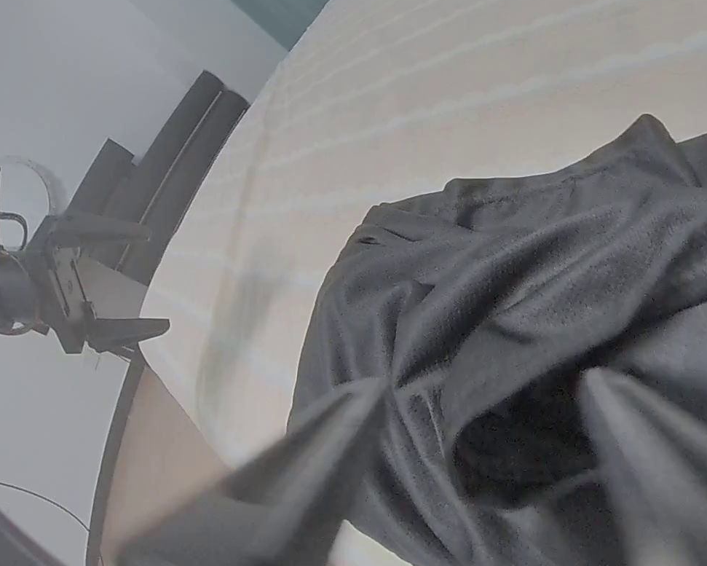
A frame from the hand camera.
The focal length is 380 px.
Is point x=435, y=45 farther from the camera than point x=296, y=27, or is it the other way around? Point x=296, y=27.
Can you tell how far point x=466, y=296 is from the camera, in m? Around 0.137 metres.
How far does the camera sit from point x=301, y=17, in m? Around 1.941 metres.
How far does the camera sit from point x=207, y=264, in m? Around 0.556 metres.
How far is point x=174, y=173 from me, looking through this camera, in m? Around 1.992 metres.
